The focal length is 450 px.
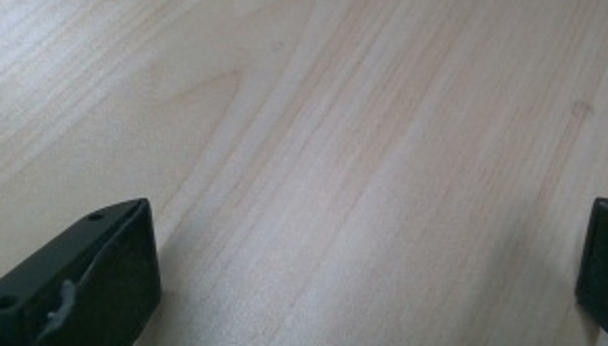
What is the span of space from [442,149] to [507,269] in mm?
34

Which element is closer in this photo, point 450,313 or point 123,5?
point 450,313

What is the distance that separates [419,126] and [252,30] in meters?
0.058

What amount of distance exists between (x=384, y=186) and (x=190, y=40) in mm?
73

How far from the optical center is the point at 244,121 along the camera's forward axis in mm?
122

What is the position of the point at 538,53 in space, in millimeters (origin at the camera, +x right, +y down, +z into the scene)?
(69, -35, 131)

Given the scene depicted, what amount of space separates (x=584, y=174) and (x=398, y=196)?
0.048 meters

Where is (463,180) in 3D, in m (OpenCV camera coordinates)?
(0.040, 0.002, 0.112)

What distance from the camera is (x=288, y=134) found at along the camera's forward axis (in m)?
0.120

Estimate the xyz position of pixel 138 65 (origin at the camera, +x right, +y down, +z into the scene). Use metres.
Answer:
(-0.048, -0.031, 0.133)

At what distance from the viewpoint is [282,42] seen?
0.445ft

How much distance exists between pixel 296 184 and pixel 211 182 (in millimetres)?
21

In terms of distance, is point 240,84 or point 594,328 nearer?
point 594,328

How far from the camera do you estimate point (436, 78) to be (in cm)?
12.8

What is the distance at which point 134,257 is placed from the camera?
0.079m

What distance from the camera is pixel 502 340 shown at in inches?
3.66

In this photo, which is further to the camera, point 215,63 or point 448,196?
point 215,63

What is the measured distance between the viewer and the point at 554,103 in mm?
122

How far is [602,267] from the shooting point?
76mm

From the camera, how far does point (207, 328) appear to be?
3.81 inches

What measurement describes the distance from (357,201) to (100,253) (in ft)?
0.196
